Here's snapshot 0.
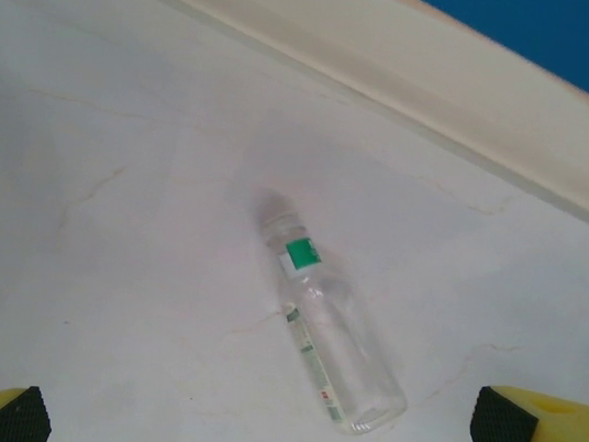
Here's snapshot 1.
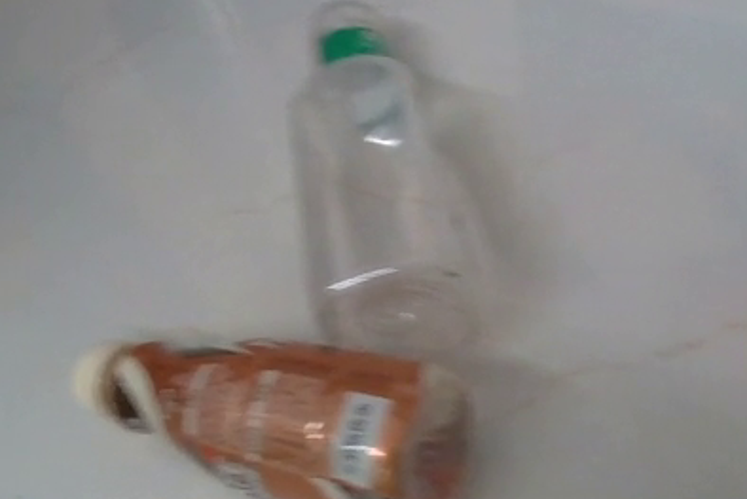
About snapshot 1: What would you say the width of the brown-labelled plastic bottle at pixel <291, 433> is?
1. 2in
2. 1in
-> 1. 2in
